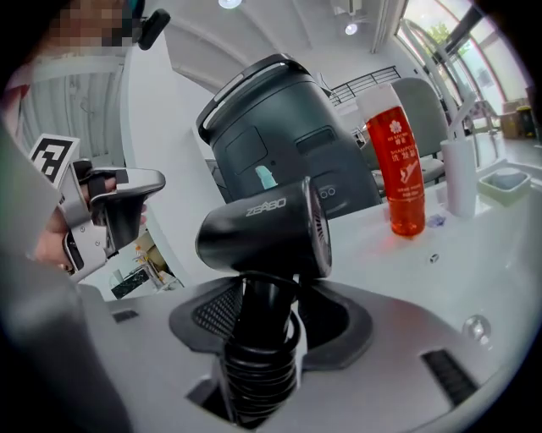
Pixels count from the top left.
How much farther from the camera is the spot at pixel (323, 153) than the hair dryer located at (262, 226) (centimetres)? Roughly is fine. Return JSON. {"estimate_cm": 25}
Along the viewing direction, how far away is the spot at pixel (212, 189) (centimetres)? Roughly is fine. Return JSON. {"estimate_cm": 42}
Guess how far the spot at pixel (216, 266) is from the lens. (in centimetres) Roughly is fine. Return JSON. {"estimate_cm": 11}
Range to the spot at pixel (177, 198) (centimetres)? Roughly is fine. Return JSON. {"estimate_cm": 31}
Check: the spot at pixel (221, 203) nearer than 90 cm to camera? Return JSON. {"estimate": true}
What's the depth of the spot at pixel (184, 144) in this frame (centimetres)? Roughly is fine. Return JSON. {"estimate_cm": 36}
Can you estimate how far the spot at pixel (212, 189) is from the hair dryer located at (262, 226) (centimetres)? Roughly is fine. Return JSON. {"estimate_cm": 41}
